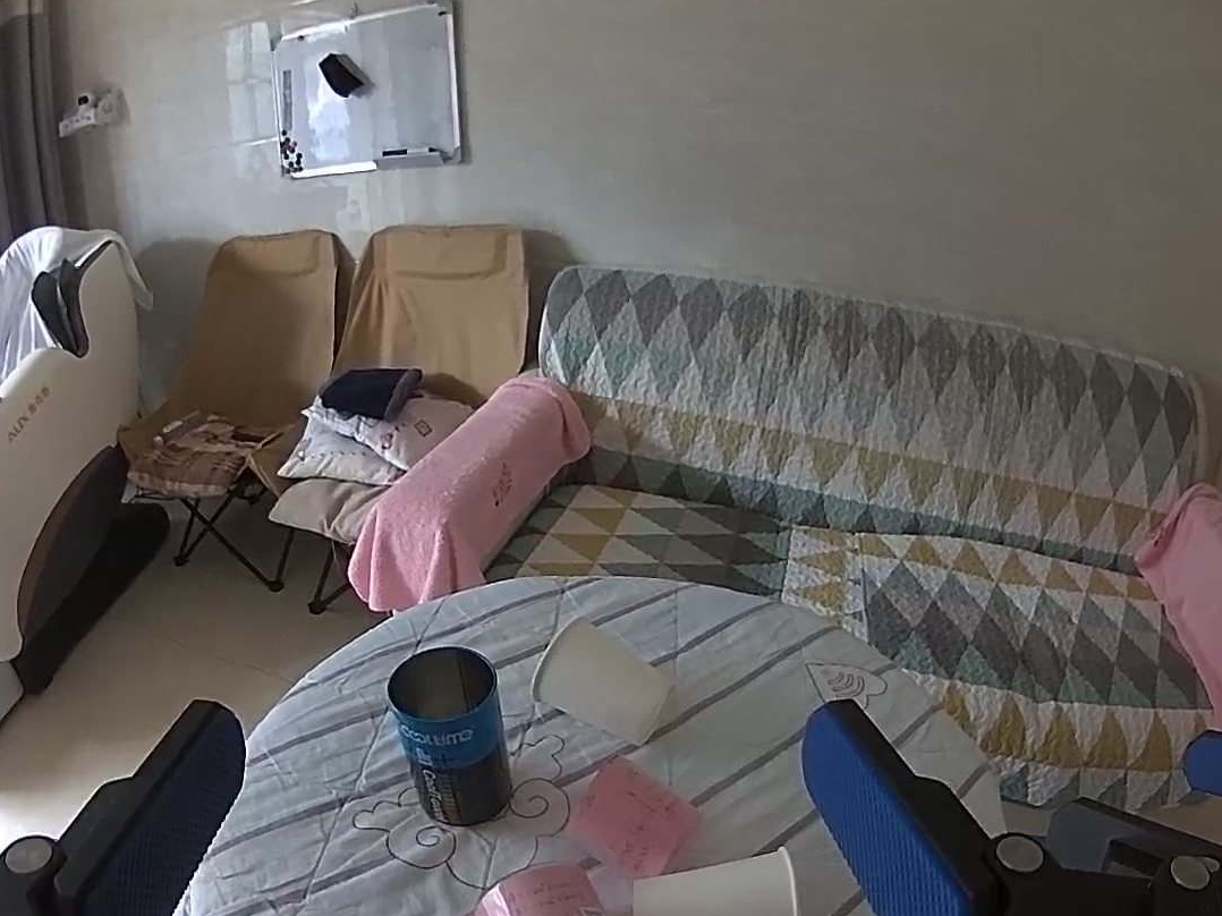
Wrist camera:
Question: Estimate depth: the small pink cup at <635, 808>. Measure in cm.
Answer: Estimated at 37.0 centimetres.

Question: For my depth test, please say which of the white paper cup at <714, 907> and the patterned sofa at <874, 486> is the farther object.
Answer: It's the patterned sofa.

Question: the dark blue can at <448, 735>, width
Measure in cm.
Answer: About 6.0 centimetres.

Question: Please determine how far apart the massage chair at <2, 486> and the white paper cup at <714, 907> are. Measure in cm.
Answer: About 160.5 centimetres.

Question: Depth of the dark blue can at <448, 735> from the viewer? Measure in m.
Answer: I'd estimate 0.377 metres.

